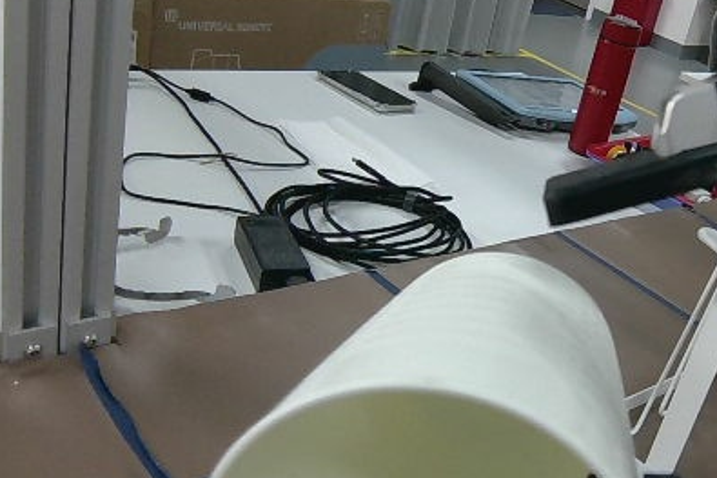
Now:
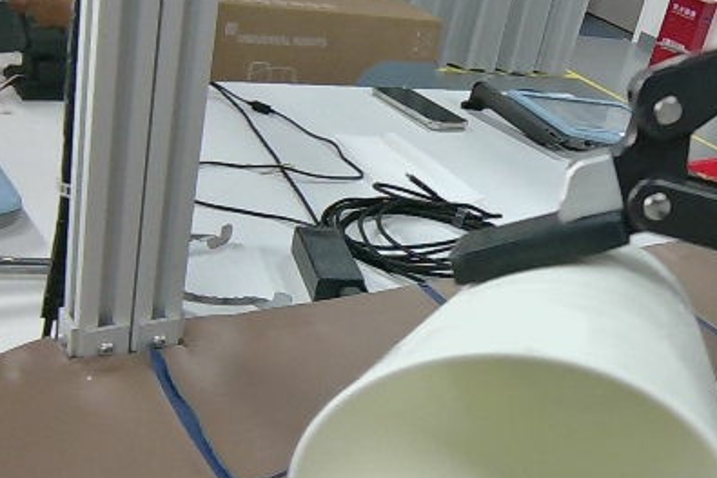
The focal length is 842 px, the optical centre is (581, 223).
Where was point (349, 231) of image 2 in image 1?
[294, 219]
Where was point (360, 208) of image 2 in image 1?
[305, 195]
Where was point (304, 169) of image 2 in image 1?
[246, 158]
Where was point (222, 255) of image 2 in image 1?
[160, 249]
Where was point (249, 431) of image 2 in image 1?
[189, 430]
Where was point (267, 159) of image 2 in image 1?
[207, 148]
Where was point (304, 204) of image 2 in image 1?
[246, 193]
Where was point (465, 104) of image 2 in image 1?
[413, 85]
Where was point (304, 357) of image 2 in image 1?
[246, 350]
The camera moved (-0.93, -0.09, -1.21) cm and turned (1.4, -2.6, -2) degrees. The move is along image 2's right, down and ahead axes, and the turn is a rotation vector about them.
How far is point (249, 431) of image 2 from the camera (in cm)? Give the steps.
In image 1: (189, 430)
Lens distortion: small
Corrected for the turn = (189, 430) rotated by (-1.4, 2.6, 2) degrees = (225, 435)
Parallax in x = 225 - 249 = -24 px
Pixels from centre = 225 - 581 = -356 px
Depth = (focal length × move right - pixels from centre × move ahead) / parallax = (842 × (-0.93) - (-356) × (-1.21)) / (-24) = (-783.06 - 430.76) / (-24) = -1213.82 / (-24) = 50.6 cm
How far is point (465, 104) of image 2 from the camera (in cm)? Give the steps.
In image 1: (413, 85)
Lens distortion: small
Corrected for the turn = (413, 85) rotated by (-1.4, 2.6, 2) degrees = (457, 102)
Parallax in x = 457 - 465 = -8 px, too small to triangulate
Estimated depth ≈ 148.7 cm
